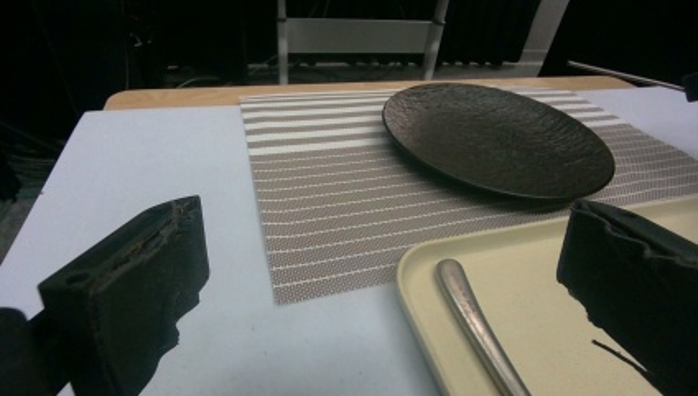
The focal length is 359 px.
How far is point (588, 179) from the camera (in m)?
0.29
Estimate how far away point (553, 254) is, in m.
0.24
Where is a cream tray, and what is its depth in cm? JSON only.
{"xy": [527, 272], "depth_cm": 22.6}
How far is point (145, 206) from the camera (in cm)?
24.5
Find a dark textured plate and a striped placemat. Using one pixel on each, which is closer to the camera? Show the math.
Dark textured plate: at (497, 137), depth ≈ 35.1 cm
Striped placemat: at (330, 199), depth ≈ 26.9 cm
Compare the depths: 26.9 < 35.1
Closer: striped placemat
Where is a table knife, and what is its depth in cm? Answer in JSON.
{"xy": [477, 322], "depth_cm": 19.0}
